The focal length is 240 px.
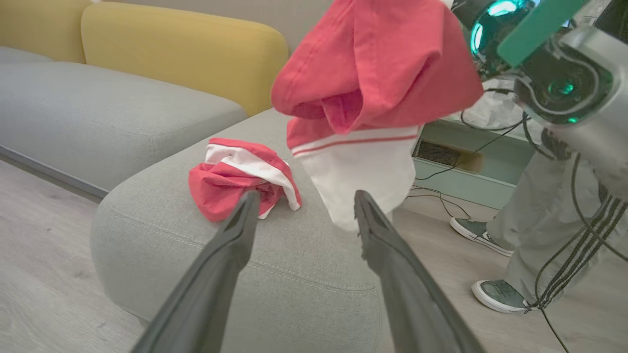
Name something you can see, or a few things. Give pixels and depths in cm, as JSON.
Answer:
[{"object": "grey-green upholstered seat", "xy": [304, 274], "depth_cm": 35.5}, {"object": "dangling red-and-white soft garment", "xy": [372, 74], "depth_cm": 15.9}]

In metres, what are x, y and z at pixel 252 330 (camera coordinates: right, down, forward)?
(-0.094, 0.255, 0.372)

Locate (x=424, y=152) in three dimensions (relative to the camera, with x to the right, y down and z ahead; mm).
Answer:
(667, -95, 1423)

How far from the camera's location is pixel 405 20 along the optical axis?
0.509 ft

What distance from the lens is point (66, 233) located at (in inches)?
27.94

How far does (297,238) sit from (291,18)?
1.209 metres

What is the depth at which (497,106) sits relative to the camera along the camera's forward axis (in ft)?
3.886

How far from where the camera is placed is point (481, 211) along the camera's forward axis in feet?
4.304

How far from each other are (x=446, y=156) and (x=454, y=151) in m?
0.049

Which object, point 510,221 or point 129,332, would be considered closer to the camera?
point 129,332

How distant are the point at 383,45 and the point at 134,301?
22.53 inches

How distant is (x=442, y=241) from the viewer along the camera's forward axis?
1.015m

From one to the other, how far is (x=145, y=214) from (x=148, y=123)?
43.0 centimetres

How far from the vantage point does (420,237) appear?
3.345 ft

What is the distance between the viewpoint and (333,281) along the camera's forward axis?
1.169 feet

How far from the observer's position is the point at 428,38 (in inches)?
5.91

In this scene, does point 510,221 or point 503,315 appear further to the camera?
point 510,221

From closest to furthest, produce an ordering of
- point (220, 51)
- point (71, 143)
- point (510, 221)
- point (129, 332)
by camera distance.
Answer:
1. point (129, 332)
2. point (71, 143)
3. point (510, 221)
4. point (220, 51)
